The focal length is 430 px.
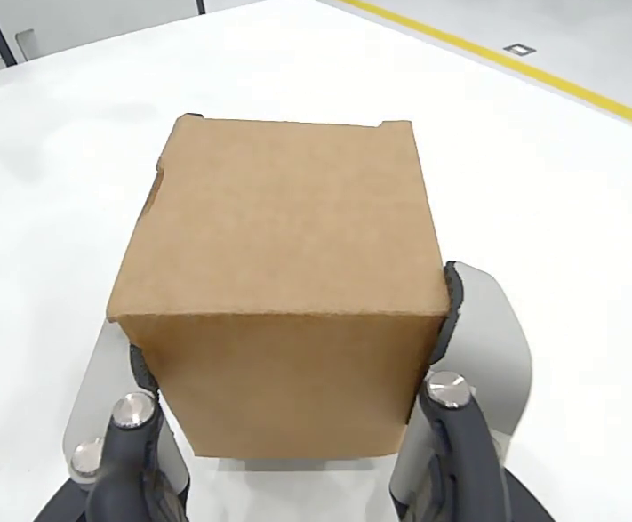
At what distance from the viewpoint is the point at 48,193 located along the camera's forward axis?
313mm

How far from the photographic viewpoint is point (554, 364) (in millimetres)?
195

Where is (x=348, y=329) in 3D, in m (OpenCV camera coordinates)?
(0.006, 0.016, 0.095)

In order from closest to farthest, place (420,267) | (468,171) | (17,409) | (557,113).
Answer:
(420,267)
(17,409)
(468,171)
(557,113)

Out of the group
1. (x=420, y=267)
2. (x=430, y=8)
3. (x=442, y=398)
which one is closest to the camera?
(x=442, y=398)

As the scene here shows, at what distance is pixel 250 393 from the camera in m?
0.113

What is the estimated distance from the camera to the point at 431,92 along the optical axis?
39.6 centimetres

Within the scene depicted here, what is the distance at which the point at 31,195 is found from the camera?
0.314 m

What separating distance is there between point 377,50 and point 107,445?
480mm

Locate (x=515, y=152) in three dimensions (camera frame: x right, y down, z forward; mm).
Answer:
(145, -80, 323)

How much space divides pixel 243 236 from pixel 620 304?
8.29 inches

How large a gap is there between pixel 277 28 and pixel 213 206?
48.8 centimetres

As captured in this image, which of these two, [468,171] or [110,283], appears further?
[468,171]

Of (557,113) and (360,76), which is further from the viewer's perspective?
(360,76)

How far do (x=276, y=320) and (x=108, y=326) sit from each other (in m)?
0.042

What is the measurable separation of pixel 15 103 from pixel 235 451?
0.448 meters

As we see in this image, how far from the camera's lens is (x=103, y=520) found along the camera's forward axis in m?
0.060

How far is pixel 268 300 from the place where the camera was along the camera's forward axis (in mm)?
95

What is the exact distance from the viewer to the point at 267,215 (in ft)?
0.372

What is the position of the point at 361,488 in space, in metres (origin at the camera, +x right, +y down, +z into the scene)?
(0.016, 0.090, 0.160)

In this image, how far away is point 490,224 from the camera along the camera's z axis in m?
0.267

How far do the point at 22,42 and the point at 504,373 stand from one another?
0.920 metres
